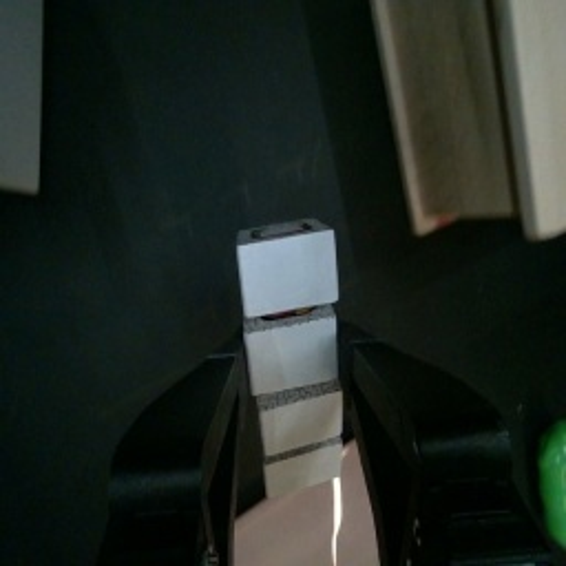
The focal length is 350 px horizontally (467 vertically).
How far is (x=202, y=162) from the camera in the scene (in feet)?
0.77

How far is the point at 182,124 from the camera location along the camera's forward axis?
0.754 ft

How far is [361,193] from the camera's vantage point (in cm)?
25.7

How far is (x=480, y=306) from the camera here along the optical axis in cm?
28.2

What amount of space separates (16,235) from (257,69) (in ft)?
0.58

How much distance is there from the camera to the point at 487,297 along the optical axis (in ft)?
0.93

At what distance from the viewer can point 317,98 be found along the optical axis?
24.3 centimetres

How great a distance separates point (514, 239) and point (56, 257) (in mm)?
343

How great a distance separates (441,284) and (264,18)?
0.20 m

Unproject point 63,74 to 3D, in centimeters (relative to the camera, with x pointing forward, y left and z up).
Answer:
(21.6, 13.9, 10.0)

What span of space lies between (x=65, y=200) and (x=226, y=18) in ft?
0.45

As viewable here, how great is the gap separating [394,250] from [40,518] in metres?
0.29

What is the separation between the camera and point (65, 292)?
0.23m

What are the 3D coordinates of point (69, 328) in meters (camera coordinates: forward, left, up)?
(0.229, 0.143, -0.021)

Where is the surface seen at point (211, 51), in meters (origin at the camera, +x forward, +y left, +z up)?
(0.229, 0.049, 0.117)

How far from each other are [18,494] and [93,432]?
0.06 meters

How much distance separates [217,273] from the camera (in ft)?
0.80

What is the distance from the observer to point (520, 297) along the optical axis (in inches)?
11.34
